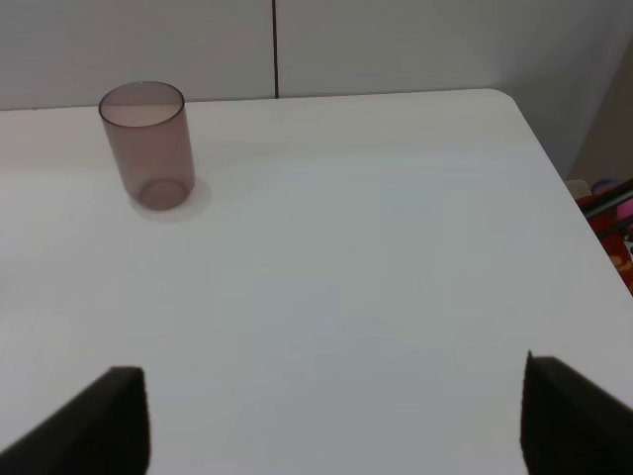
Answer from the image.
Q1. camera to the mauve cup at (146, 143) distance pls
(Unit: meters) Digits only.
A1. 0.506

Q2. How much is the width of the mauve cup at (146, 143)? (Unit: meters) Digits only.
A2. 0.066

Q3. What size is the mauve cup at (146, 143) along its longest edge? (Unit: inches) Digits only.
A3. 4.5

